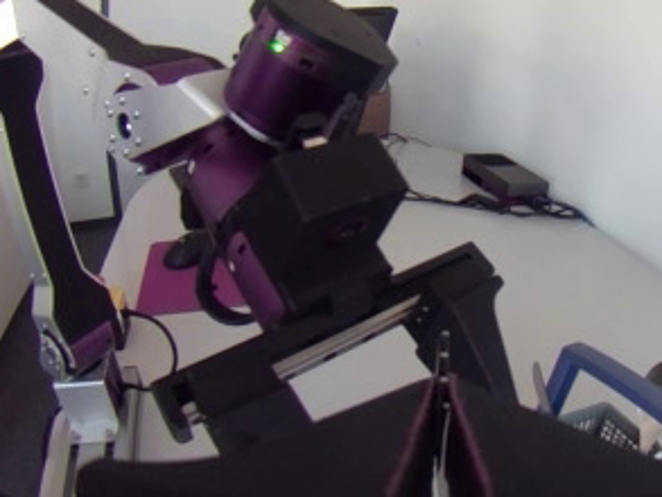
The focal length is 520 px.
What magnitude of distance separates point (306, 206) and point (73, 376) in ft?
1.294

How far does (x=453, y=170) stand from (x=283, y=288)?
1.245 metres

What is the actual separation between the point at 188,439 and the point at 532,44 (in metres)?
1.318

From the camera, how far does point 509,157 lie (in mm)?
1367

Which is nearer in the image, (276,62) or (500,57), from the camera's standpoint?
(276,62)

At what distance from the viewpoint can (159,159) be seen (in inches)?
9.98

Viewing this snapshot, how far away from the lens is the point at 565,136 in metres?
1.104

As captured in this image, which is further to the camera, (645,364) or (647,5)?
(647,5)

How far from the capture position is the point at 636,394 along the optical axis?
250 mm

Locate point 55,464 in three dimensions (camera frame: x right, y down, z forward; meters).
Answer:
(-0.282, 0.202, 0.421)

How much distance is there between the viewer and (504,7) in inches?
51.34

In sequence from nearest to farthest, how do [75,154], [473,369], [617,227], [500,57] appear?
[473,369]
[617,227]
[500,57]
[75,154]

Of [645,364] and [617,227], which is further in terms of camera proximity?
[617,227]

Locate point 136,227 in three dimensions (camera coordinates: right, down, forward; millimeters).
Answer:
(-410, -44, 1022)

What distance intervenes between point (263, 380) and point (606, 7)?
1097mm

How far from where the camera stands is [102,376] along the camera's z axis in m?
0.456

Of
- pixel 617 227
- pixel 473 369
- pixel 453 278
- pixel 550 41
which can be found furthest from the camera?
pixel 550 41

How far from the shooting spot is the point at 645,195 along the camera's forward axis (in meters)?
0.866

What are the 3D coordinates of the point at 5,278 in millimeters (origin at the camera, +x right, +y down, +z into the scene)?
(-1510, 128, 2008)

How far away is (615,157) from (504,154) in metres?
0.467

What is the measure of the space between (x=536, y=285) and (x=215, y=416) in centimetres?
73.1

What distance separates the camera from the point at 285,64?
0.704ft

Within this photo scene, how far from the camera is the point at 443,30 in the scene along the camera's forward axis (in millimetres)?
1736
